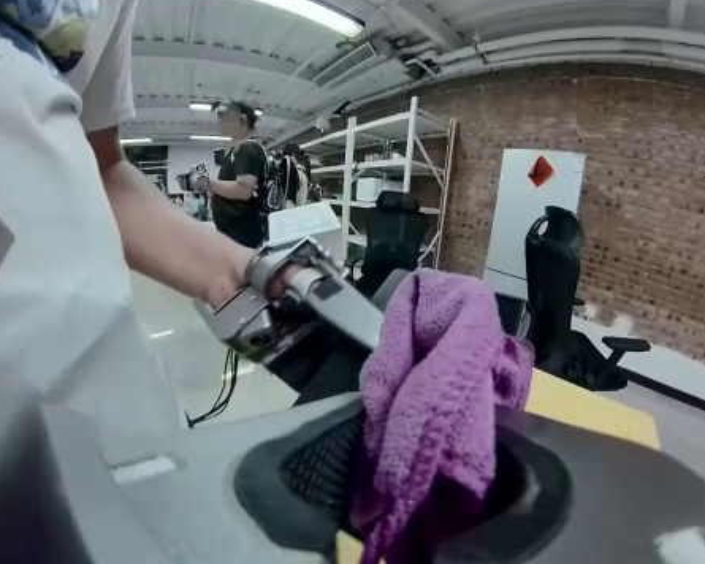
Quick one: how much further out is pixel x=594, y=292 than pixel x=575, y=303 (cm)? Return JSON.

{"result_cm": 27}

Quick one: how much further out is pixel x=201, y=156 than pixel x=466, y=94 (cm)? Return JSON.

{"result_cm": 279}

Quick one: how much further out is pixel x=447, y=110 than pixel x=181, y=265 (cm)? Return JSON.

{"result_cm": 172}

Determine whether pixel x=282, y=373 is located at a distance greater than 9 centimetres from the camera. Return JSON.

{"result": true}

